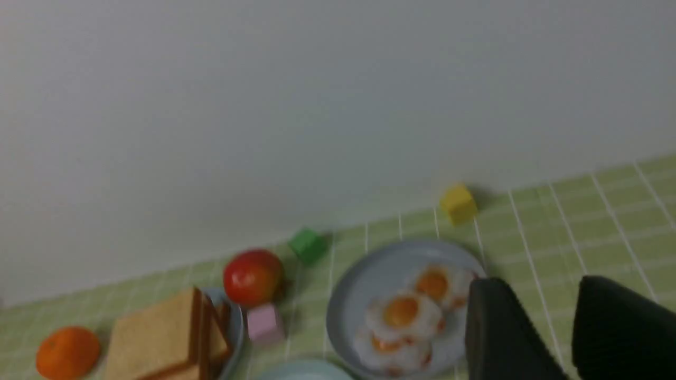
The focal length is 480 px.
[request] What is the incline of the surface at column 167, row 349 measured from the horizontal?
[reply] Approx. 3 deg.
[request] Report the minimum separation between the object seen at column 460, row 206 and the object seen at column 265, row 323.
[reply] Approx. 0.205m.
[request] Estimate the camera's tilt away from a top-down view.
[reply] Approx. 52 deg.
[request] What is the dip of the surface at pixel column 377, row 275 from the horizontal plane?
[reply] Approx. 8 deg.
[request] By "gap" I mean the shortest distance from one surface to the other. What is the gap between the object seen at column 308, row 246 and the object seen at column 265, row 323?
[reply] Approx. 0.069m.
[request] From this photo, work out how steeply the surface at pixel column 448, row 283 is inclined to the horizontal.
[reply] Approx. 4 deg.
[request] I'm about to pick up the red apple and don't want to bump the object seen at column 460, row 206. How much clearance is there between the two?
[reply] Approx. 0.184m.
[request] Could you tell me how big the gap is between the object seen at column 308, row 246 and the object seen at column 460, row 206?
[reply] Approx. 0.140m.
